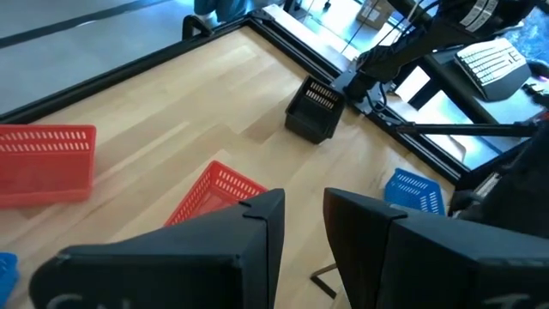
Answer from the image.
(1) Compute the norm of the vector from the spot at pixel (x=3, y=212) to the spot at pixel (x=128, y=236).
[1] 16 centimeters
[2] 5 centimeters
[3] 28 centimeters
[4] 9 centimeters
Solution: 1
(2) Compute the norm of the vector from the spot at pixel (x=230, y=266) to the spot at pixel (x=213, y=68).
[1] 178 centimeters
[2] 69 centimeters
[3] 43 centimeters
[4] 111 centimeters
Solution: 2
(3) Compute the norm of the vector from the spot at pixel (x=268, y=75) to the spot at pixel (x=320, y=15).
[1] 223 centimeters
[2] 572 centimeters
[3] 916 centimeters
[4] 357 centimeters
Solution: 1
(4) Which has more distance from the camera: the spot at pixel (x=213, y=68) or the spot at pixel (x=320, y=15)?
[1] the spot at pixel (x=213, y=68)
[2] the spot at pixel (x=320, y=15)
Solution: 2
